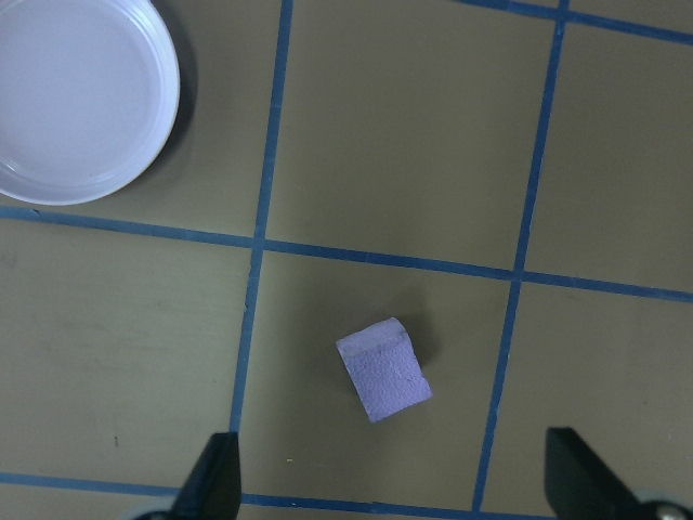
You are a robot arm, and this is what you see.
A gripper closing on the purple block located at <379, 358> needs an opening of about two inches.
